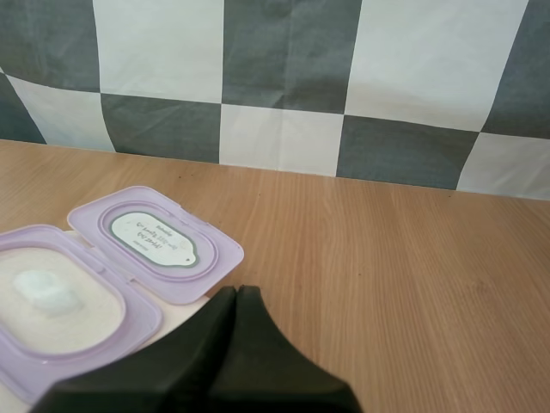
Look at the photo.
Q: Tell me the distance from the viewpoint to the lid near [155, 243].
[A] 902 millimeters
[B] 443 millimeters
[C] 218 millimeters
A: [C] 218 millimeters
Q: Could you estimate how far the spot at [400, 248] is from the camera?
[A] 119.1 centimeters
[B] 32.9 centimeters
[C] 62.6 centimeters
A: [B] 32.9 centimeters
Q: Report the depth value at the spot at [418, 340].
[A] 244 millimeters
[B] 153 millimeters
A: [A] 244 millimeters
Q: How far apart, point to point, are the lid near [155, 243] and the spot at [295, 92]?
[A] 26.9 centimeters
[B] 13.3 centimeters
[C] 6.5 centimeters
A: [A] 26.9 centimeters
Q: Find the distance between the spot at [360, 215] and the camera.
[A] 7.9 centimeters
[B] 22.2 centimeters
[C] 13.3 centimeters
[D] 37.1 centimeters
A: [D] 37.1 centimeters
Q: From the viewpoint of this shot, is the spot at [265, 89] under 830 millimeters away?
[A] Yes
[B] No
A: [A] Yes
